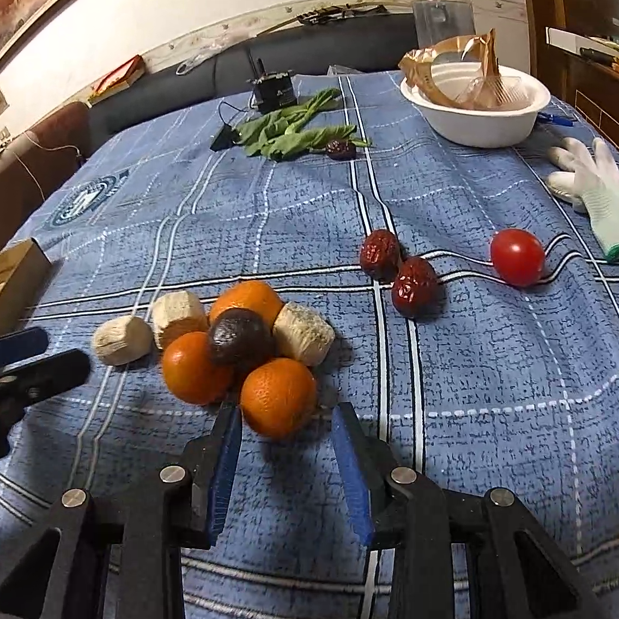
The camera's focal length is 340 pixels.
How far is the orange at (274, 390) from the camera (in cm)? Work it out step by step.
True size ≈ 2.7 cm
Edge pixels: (260, 366), (298, 428)
Apparent size = √((298 − 260)² + (428 − 366)²) = 73 px
Depth = focal length × true size ÷ apparent size = 340 × 2.7 ÷ 73 = 12.6 cm
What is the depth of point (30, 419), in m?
0.174
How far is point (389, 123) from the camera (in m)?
0.299
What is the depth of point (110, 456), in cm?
14.5
